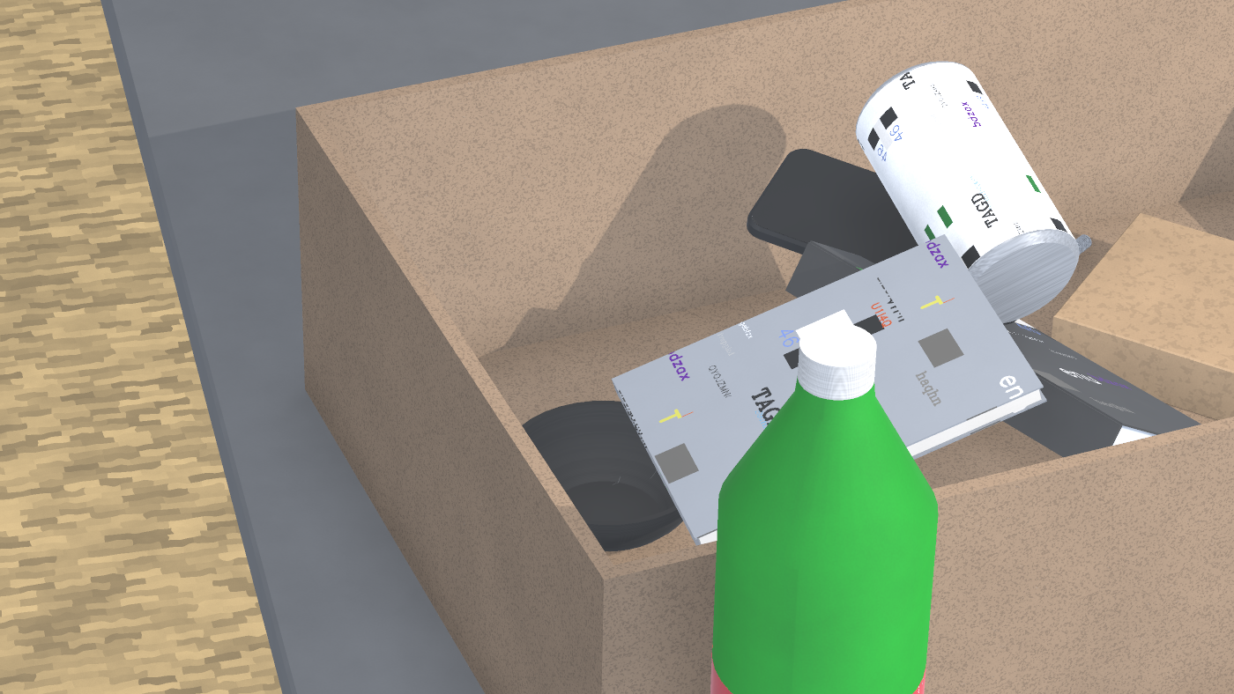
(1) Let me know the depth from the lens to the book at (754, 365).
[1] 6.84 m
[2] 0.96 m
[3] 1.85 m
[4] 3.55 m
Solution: [3] 1.85 m
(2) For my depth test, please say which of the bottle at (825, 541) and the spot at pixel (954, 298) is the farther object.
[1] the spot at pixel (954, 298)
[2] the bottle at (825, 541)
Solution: [1] the spot at pixel (954, 298)
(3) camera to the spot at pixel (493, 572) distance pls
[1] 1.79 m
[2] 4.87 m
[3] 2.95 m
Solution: [1] 1.79 m
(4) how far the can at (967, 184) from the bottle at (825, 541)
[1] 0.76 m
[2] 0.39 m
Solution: [2] 0.39 m
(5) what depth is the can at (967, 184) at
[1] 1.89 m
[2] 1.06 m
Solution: [1] 1.89 m
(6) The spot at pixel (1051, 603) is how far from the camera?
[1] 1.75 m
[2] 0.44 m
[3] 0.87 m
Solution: [1] 1.75 m
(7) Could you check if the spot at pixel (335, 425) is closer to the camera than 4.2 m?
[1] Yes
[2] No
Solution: [1] Yes
